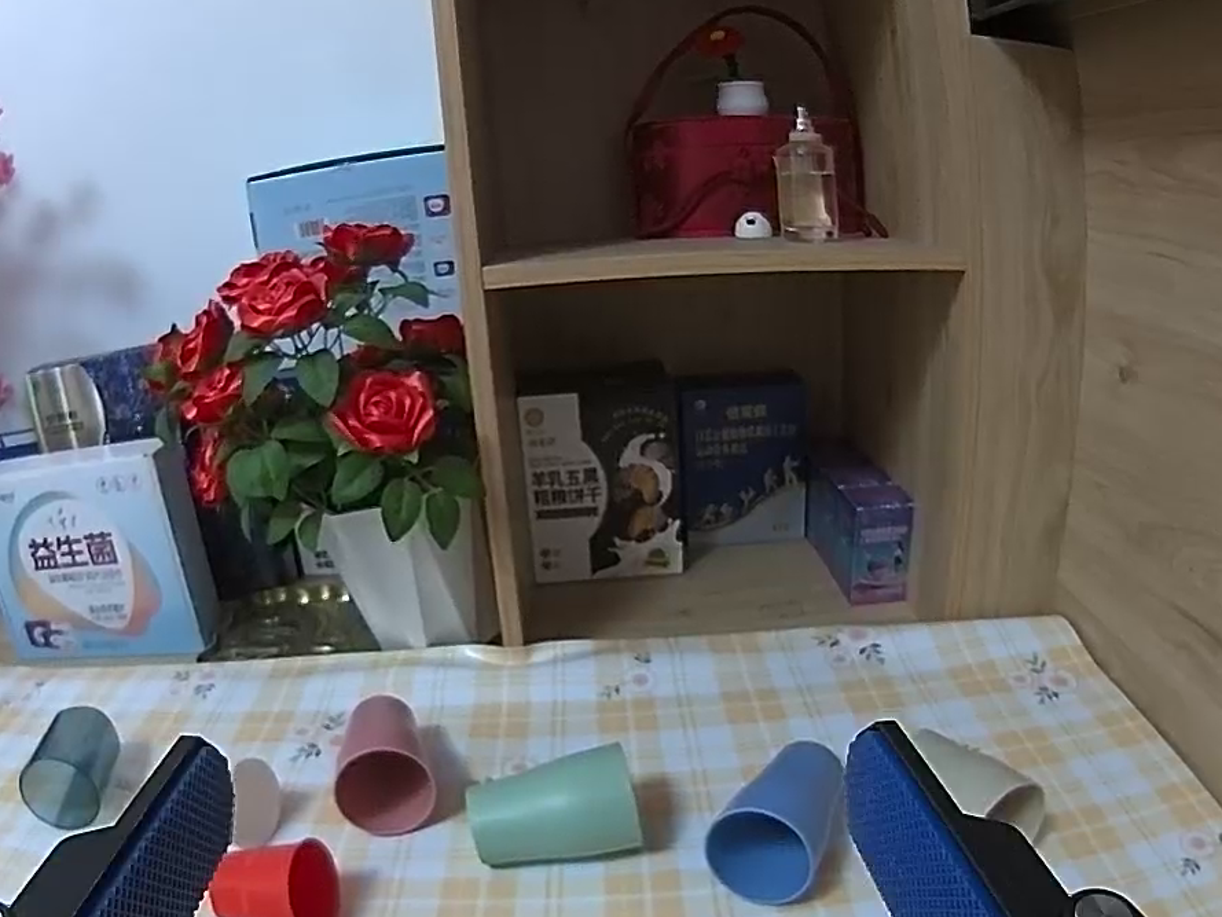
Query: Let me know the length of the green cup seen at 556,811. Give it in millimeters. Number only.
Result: 104
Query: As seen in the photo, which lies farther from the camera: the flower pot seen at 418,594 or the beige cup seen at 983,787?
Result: flower pot
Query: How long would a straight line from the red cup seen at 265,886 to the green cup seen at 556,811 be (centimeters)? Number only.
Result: 18.1
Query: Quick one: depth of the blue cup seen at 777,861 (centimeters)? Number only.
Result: 49.0
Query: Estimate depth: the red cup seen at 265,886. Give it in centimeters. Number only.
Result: 44.8
